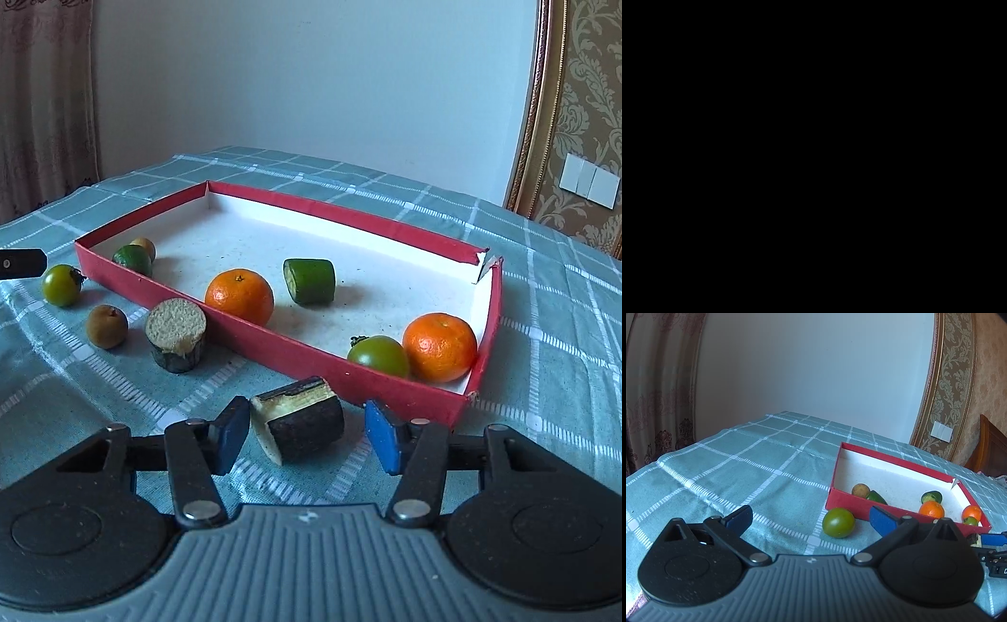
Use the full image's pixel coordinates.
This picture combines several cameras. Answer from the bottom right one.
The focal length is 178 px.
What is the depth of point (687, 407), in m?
0.776
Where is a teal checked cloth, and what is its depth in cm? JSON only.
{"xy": [745, 467], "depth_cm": 27.1}
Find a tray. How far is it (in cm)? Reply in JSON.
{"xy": [850, 501], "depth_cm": 20.2}
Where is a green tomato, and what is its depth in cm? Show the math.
Location: (838, 525)
Edges: (821, 523), (855, 523)
Span in the image = 855 - 821 = 34 px
True span ≈ 3.5 cm
Depth = focal length * true span / span in the image = 178 * 3.5 / 34 = 18.3 cm
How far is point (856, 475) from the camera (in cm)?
31.4
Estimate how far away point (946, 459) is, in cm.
89.0
